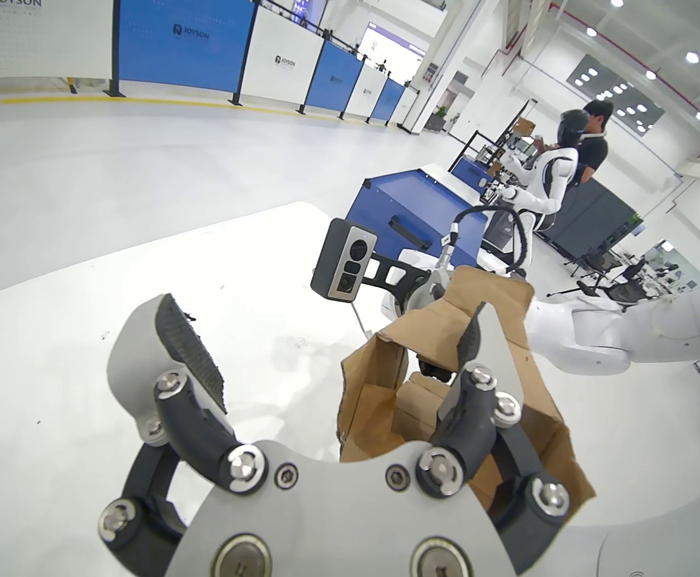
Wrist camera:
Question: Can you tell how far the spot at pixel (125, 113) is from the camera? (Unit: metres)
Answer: 2.013 m or so.

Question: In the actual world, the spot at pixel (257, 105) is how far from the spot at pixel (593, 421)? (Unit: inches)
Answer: approx 202.6 in

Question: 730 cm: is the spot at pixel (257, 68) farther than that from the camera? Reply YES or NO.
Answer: NO

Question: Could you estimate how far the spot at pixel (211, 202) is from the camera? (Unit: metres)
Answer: Around 1.697 m.

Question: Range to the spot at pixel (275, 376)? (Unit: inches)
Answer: Estimated at 15.2 in.

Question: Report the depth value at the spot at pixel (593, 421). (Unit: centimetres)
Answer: Roughly 195.8 cm from the viewpoint.

